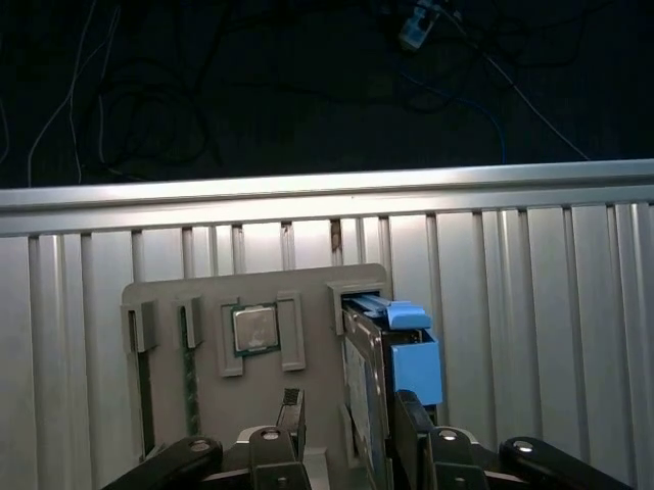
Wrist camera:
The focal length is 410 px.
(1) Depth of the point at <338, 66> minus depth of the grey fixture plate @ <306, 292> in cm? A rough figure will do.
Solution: 86 centimeters.
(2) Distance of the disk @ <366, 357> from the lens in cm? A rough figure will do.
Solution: 21 centimeters.
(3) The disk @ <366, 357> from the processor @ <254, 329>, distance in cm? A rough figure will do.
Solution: 13 centimeters.
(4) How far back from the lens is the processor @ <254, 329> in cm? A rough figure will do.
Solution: 31 centimeters.
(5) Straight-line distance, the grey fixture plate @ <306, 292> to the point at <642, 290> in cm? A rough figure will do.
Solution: 29 centimeters.
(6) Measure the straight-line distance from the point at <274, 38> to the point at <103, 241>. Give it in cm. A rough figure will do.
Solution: 105 centimeters.
